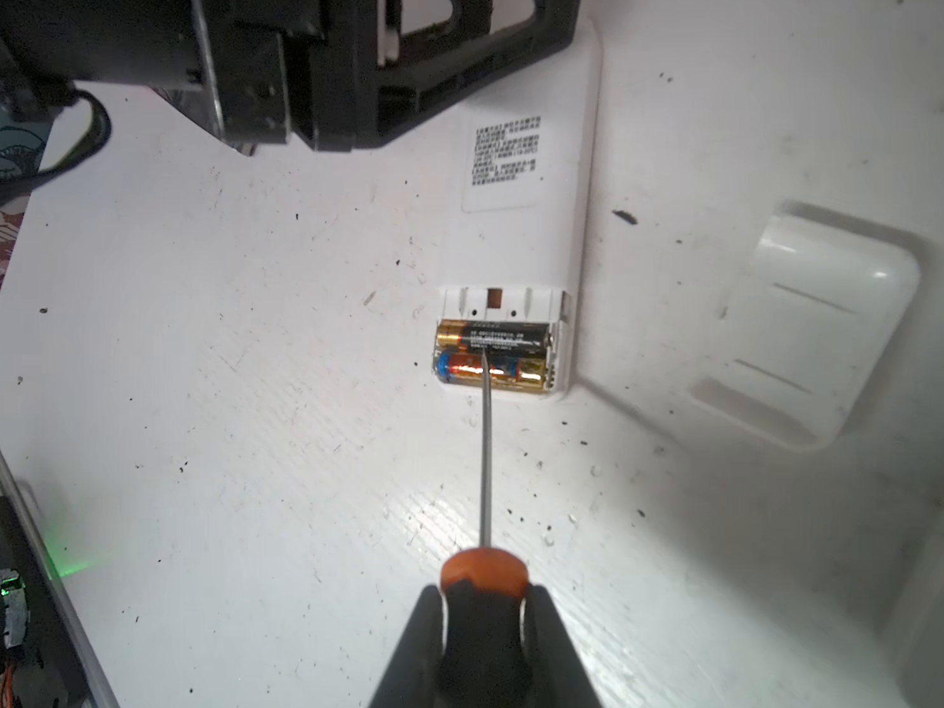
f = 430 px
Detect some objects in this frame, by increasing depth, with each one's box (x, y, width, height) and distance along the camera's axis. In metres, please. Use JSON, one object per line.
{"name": "AA battery", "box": [436, 320, 115, 38], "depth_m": 0.145}
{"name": "AA battery", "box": [434, 351, 116, 42], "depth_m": 0.146}

